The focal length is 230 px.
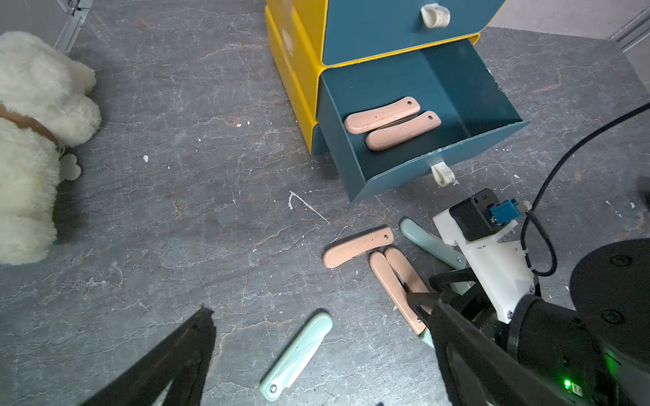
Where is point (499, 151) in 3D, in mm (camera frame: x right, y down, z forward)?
(295, -68, 382)

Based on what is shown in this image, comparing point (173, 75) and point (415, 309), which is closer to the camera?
point (415, 309)

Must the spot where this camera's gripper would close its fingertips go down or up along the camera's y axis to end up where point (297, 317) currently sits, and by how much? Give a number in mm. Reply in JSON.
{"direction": "down", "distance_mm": 85}

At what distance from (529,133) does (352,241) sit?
38.0 cm

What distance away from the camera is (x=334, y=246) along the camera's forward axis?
0.985 ft

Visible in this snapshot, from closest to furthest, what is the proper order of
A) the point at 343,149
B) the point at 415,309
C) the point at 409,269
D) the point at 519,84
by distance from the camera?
the point at 343,149 < the point at 415,309 < the point at 409,269 < the point at 519,84

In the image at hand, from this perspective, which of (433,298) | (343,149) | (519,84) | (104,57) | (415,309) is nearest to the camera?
(343,149)

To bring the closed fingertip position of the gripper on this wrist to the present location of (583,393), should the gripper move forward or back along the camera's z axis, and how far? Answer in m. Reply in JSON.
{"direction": "forward", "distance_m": 0.050}

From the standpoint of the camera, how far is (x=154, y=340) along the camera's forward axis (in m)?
0.246

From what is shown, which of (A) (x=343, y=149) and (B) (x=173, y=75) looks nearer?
(A) (x=343, y=149)

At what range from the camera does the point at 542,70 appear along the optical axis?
1.526ft

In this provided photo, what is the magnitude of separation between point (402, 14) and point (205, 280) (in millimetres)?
319

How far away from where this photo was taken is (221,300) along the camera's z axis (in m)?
0.265

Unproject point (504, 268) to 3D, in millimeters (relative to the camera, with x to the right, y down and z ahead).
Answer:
(150, 58, 190)

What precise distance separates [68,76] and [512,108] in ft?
1.575

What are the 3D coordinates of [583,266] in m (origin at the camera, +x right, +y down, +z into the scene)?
(0.137, 0.036, 0.120)

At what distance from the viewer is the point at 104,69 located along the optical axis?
347mm

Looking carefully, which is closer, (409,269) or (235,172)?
(409,269)

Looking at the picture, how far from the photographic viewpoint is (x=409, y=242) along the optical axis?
314 millimetres

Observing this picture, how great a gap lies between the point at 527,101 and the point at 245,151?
519 mm

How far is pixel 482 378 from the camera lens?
66 mm

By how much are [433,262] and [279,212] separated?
219 mm

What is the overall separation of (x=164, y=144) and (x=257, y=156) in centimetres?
12.9

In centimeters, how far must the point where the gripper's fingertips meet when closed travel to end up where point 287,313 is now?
19.6

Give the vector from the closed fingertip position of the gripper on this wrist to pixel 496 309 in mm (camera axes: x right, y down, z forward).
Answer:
(138, 36, 87)

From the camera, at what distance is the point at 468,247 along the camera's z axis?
190 mm

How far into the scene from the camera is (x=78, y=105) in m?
0.274
